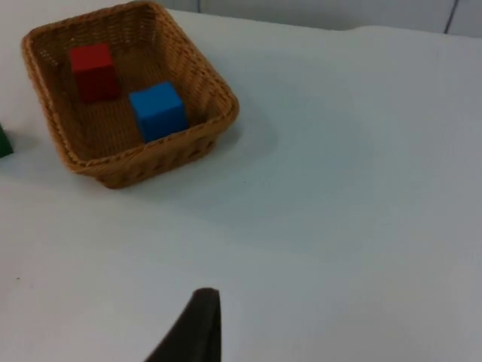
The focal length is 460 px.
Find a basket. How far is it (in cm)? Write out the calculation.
Position in the image: (162, 159)
Opposite edges: (47, 120), (207, 60)
Size in pixels = √((207 − 47)² + (120 − 60)²) = 171 px
Actual size ≈ 19.6 cm
Depth = focal length × actual size / size in pixels = 460 × 19.6 / 171 = 52.7 cm
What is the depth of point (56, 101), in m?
0.536
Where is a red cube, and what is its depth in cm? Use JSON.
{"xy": [93, 71], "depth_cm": 56.4}
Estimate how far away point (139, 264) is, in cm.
45.3
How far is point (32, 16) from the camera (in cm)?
76.8
